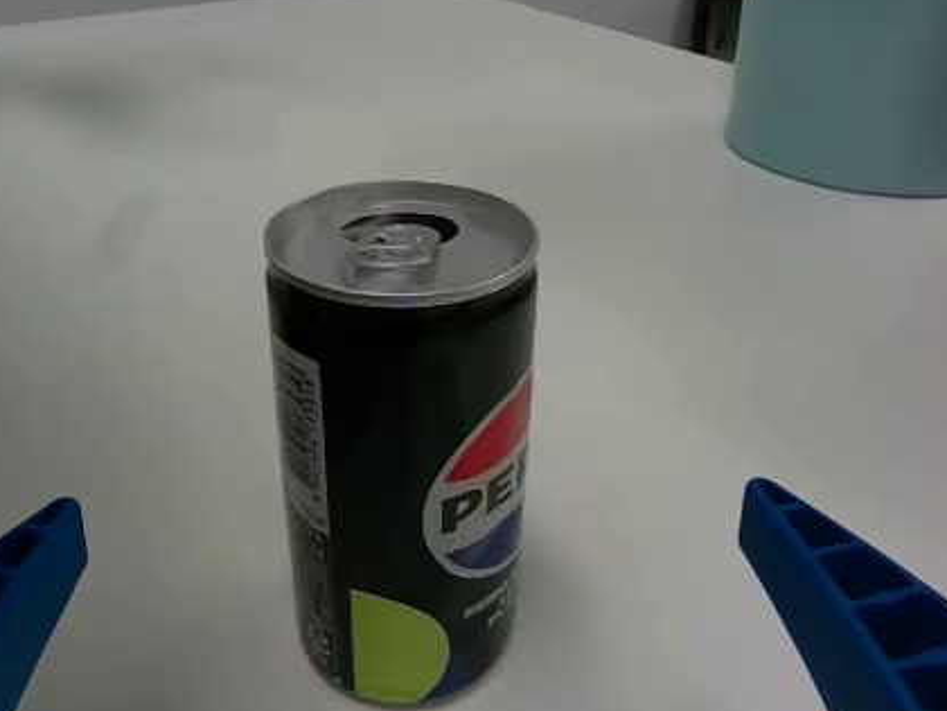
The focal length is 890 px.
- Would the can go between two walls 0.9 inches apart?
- No.
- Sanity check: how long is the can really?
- Approx. 4.4 inches.
